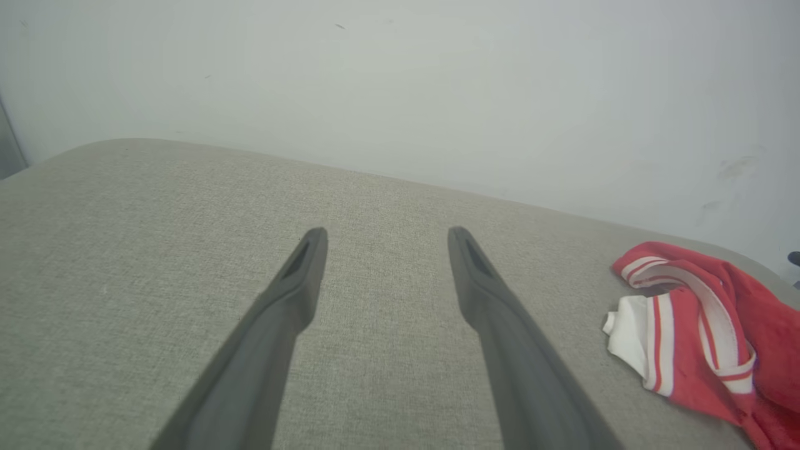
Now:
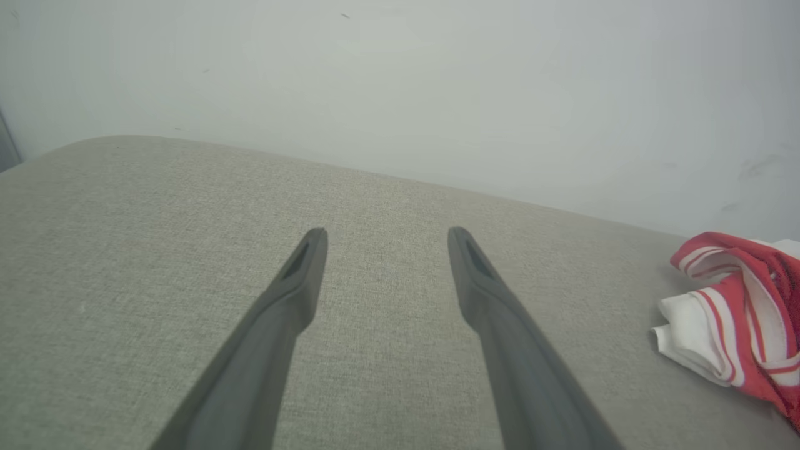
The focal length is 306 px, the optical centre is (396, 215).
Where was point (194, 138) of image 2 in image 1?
[195, 141]
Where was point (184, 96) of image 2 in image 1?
[185, 101]
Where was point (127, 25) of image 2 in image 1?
[132, 34]
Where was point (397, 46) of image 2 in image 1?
[388, 54]
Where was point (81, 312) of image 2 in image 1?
[104, 293]
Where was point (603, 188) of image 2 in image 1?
[586, 188]
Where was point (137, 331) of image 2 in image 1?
[154, 309]
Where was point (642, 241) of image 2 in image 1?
[618, 236]
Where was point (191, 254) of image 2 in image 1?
[199, 245]
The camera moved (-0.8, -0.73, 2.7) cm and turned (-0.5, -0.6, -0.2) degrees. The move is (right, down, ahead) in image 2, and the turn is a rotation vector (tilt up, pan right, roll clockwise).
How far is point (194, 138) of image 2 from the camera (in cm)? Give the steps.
In image 1: (195, 141)
Lens distortion: small
With the camera's turn undone = (195, 141) rotated by (0.5, 0.6, 0.2) degrees = (199, 138)
Disparity in x = 199 - 194 = 5 px, too small to triangulate
Depth by eye: about 53.2 cm
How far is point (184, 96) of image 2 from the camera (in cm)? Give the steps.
In image 1: (185, 101)
Lens distortion: small
With the camera's turn undone = (185, 101) rotated by (0.5, 0.6, 0.2) degrees = (189, 98)
Disparity in x = 189 - 184 = 5 px, too small to triangulate
Depth by eye: about 49.4 cm
